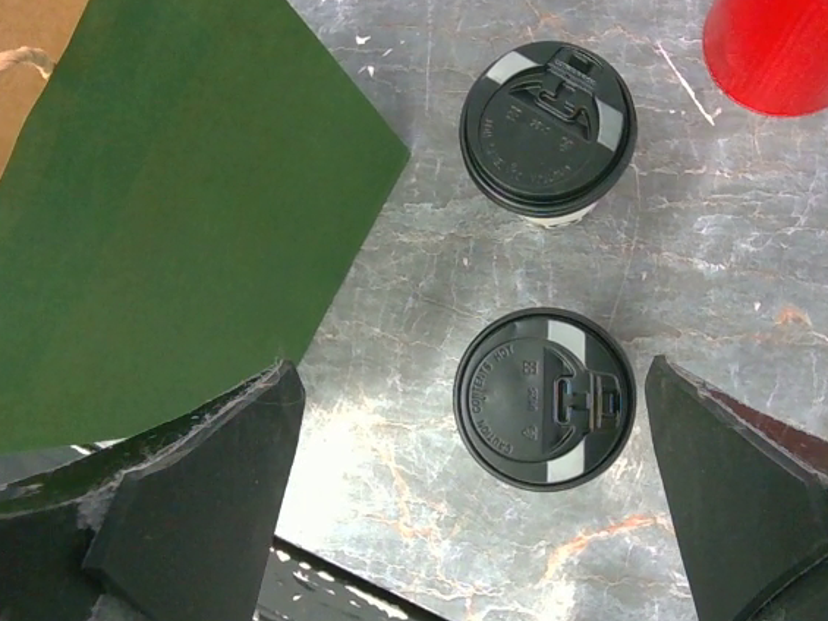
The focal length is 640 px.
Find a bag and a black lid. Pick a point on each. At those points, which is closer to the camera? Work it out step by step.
Bag: pixel (122, 208), depth ≈ 23.1 cm
Black lid: pixel (544, 391), depth ≈ 30.1 cm
Compare the depths: 23.1 < 30.1
Closer to the camera: bag
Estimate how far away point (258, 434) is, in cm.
12.0
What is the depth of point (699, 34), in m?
0.424
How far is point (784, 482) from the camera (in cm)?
8.2
